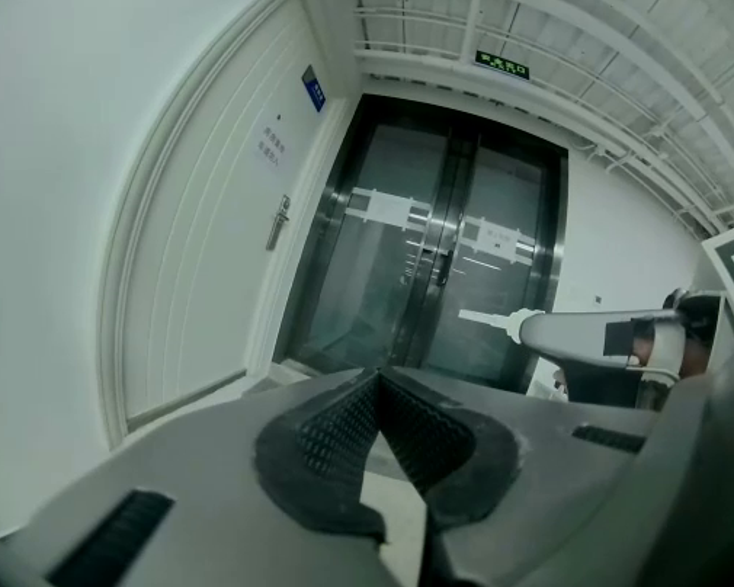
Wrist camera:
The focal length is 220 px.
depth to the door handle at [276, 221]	4 feet
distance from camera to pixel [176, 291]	2 feet
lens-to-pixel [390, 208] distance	5 feet
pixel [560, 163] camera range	4 feet
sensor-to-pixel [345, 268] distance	5 feet
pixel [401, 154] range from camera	5 feet
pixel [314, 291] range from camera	5 feet
